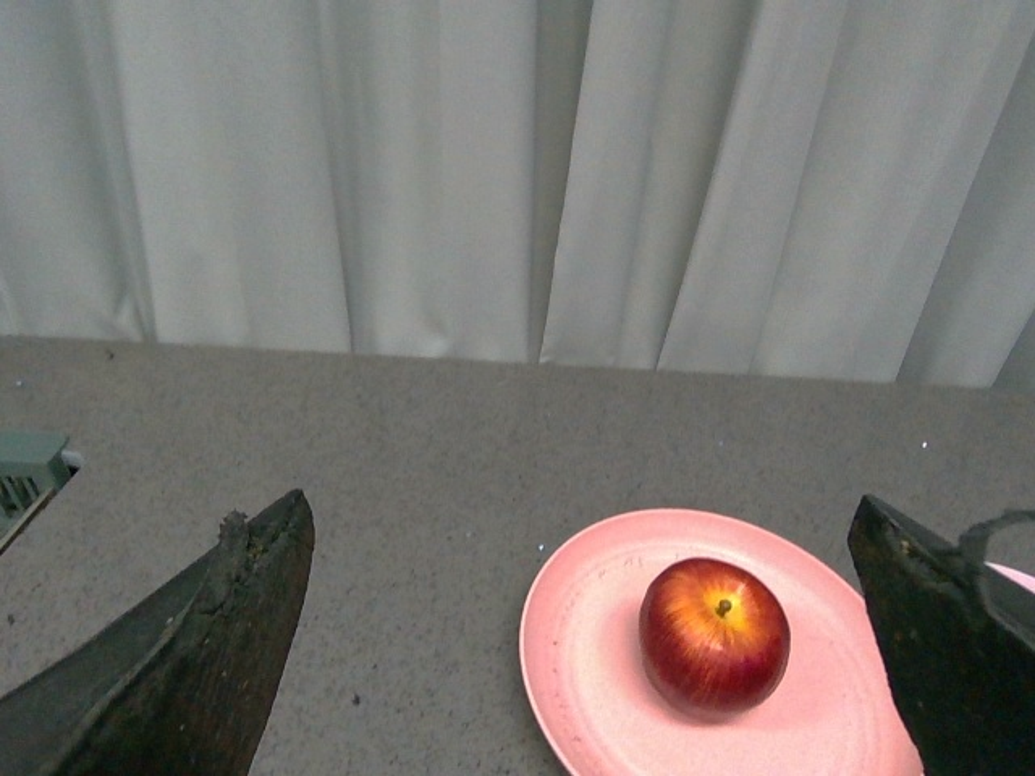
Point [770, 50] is 31.6 centimetres above the table.
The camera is 35.5 centimetres above the table.
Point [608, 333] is 4.2 centimetres above the table.
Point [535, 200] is 17.4 centimetres above the table.
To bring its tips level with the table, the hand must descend 28.4 centimetres.
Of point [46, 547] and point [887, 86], point [887, 86] is higher.
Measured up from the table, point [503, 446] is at 0.0 centimetres.
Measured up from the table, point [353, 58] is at 28.6 centimetres.
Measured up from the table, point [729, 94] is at 27.9 centimetres.
